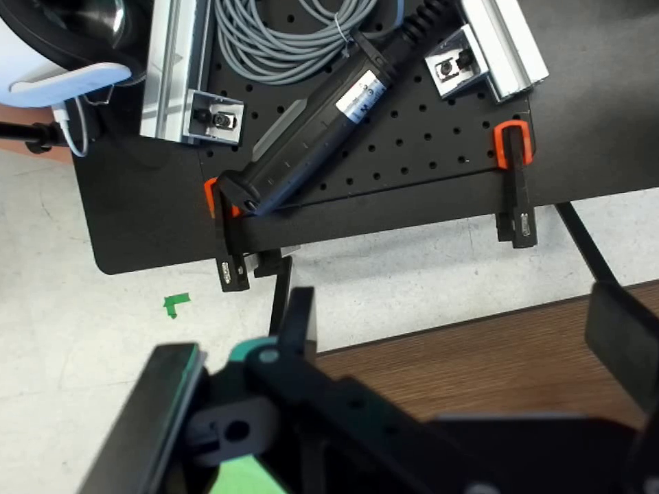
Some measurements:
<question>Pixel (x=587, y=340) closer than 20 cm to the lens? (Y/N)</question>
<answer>Y</answer>
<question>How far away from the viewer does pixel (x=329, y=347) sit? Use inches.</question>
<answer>about 54.6 in</answer>
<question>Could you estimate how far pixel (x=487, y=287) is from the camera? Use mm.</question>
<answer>about 1254 mm</answer>
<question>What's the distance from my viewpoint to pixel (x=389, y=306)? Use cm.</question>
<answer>about 132.7 cm</answer>
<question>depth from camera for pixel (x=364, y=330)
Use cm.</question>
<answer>about 135.4 cm</answer>
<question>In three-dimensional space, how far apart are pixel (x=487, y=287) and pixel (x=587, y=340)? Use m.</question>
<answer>about 1.145 m</answer>
